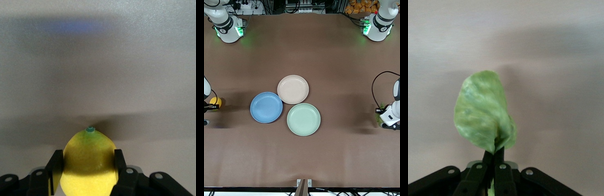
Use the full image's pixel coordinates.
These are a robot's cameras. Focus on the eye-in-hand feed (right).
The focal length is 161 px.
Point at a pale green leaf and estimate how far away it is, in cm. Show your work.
Pixel: (481, 111)
Edges: (469, 76), (494, 153)
Apparent span = √((494 − 469)² + (153 − 76)²) = 81 px
Actual span ≈ 7.3 cm
Depth = focal length × actual span ÷ apparent span = 161 × 7.3 ÷ 81 = 14.5 cm
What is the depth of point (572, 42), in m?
0.189
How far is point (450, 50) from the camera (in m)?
0.192
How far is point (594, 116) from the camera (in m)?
0.220
